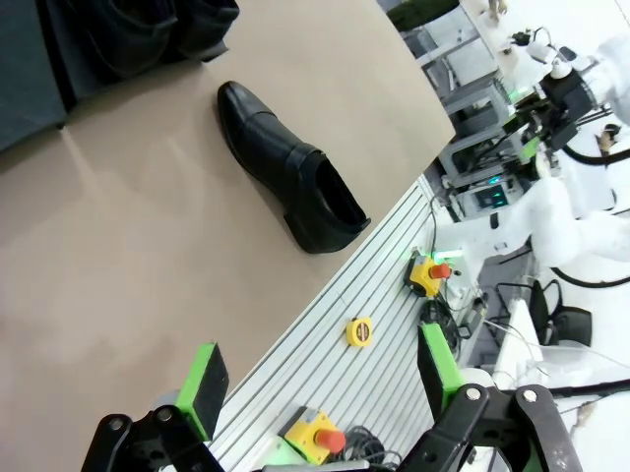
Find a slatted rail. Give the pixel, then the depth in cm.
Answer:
(374,315), 77.9 cm

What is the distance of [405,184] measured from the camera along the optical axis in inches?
28.33

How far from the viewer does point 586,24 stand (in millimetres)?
2154

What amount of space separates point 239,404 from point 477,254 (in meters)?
0.705

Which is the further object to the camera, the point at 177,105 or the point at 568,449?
the point at 177,105

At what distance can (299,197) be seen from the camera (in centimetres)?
43.3

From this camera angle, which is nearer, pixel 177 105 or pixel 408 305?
pixel 177 105

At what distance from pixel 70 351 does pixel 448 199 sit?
274.7 cm

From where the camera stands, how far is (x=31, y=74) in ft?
0.757

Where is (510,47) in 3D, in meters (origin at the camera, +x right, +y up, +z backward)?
(1.477, 1.474, -2.166)

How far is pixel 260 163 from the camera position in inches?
17.43

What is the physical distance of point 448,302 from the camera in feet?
3.136

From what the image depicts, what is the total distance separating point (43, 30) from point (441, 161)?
2682mm

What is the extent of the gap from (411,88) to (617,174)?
2729mm

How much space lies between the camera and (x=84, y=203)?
32.2 cm

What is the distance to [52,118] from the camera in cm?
25.5

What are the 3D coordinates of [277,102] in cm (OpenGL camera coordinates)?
(-6.1, 21.6, -53.1)

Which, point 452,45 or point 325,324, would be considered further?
point 452,45

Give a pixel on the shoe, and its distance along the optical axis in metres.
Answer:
[290,167], 0.422 metres
